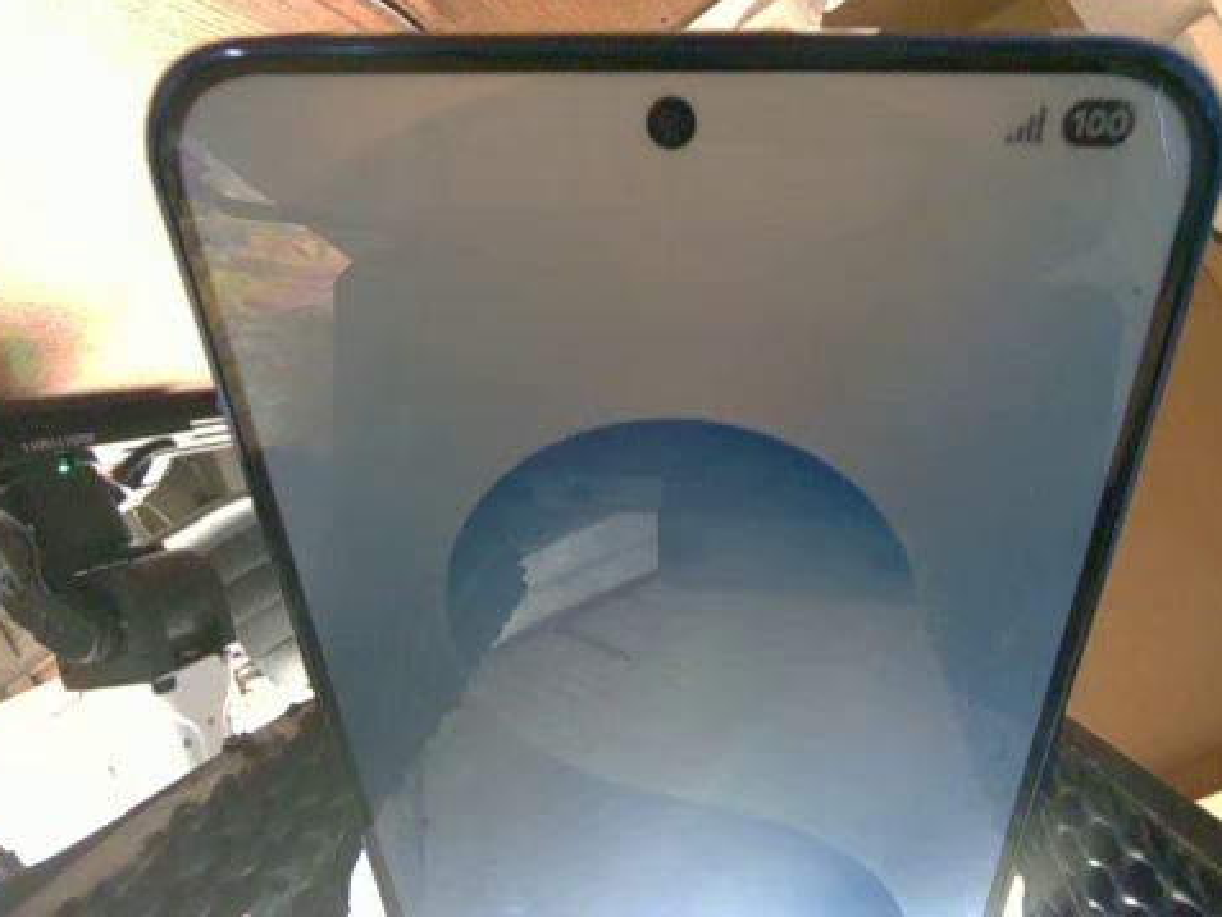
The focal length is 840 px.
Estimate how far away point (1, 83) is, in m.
0.271
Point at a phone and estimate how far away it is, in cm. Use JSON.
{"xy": [687, 313], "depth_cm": 6.1}
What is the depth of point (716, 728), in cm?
8.0
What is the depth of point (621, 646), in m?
0.076
